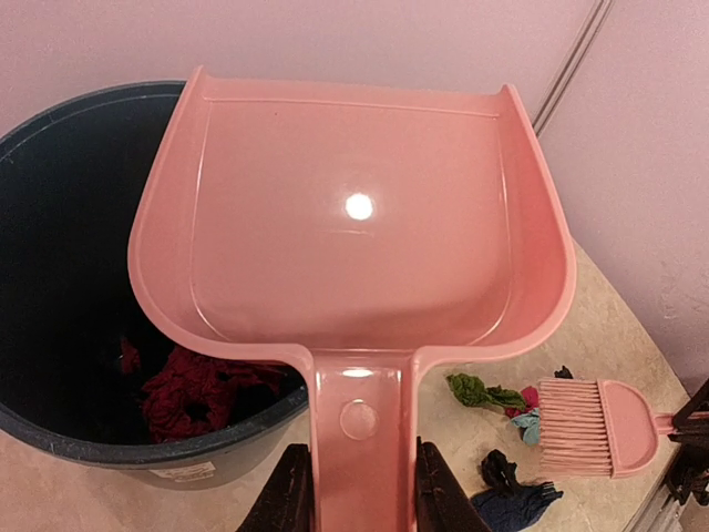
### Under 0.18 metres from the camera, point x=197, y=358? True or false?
false

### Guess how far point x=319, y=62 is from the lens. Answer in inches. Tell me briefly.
Point x=319, y=62 has a depth from the camera of 19.5 inches.

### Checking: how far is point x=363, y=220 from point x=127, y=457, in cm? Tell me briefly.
Point x=363, y=220 and point x=127, y=457 are 11.3 centimetres apart.

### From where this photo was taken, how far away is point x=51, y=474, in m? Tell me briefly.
Measured from the camera, point x=51, y=474 is 0.262 metres away.

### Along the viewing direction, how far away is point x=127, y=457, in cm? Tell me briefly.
Looking through the camera, point x=127, y=457 is about 9.4 centimetres away.

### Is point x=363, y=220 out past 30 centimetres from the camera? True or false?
false

